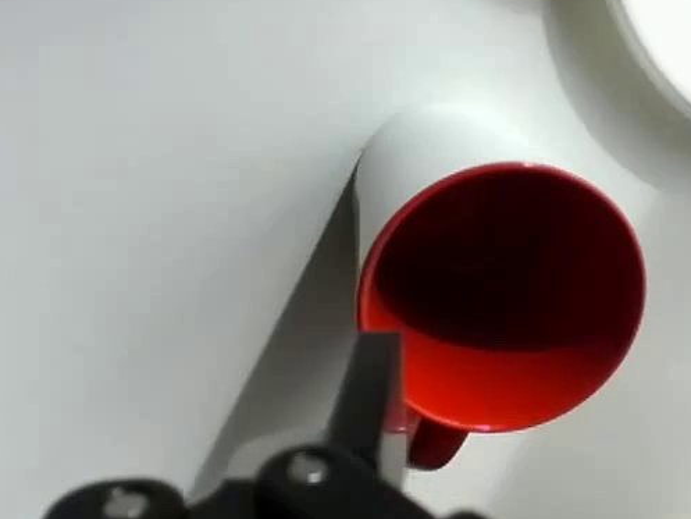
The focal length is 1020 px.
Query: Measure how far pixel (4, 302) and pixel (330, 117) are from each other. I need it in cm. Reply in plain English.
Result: In the real scene, pixel (4, 302) and pixel (330, 117) are separated by 13.9 centimetres, point to point.
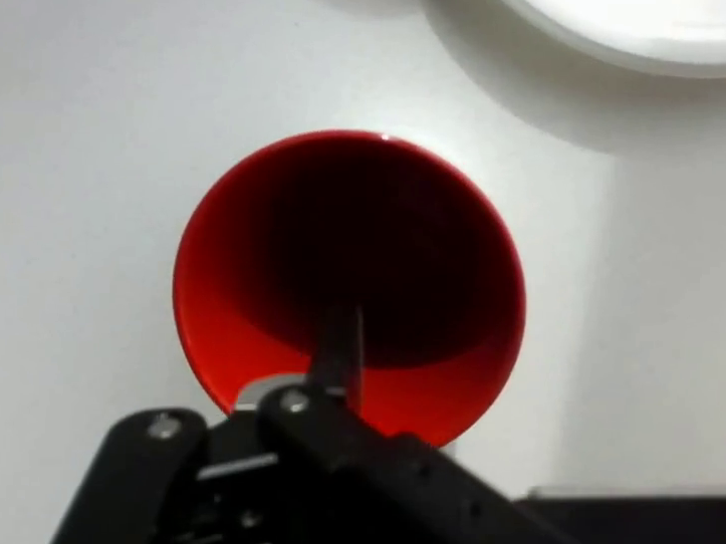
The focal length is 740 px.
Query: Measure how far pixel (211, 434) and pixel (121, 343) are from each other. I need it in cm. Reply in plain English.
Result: In the real scene, pixel (211, 434) and pixel (121, 343) are separated by 20.9 centimetres, point to point.
